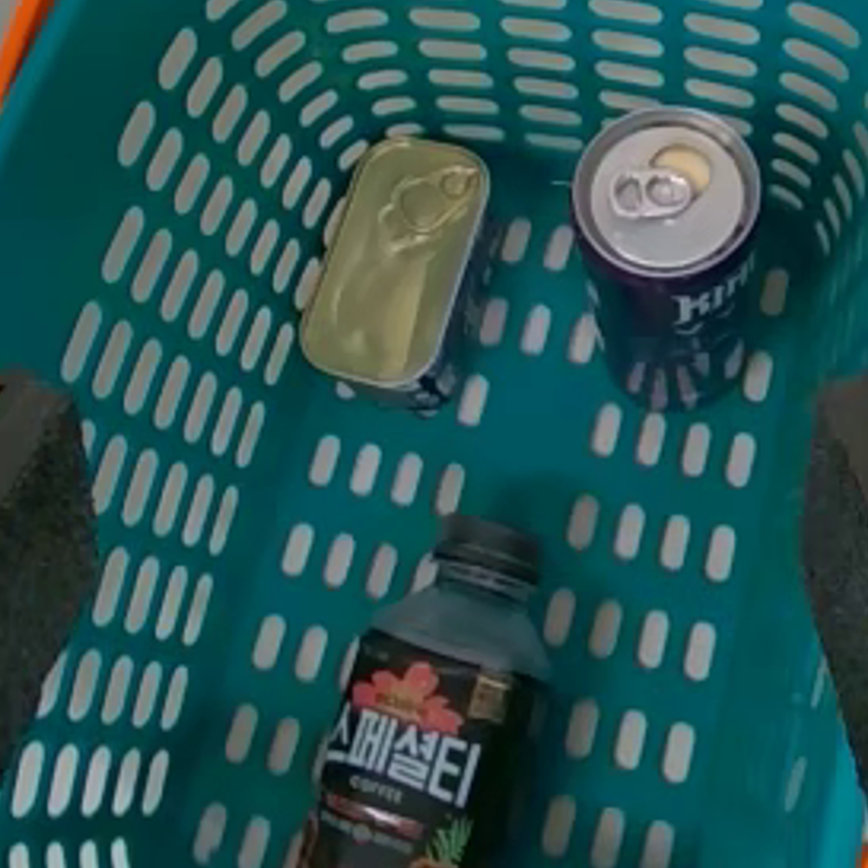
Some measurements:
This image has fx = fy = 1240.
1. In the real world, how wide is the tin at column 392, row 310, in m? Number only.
0.060
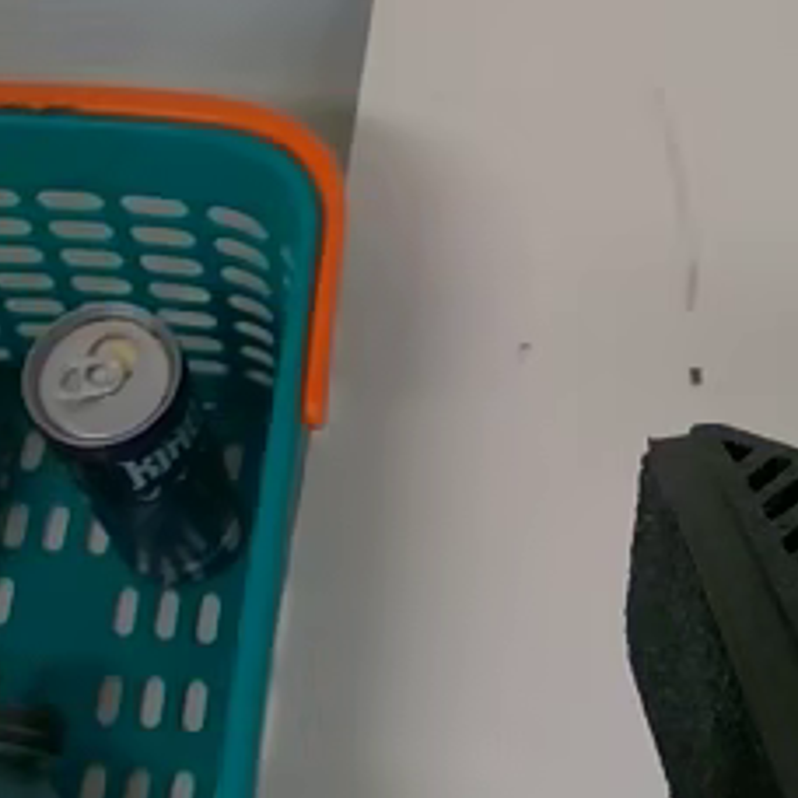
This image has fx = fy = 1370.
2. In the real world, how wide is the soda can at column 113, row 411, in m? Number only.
0.048
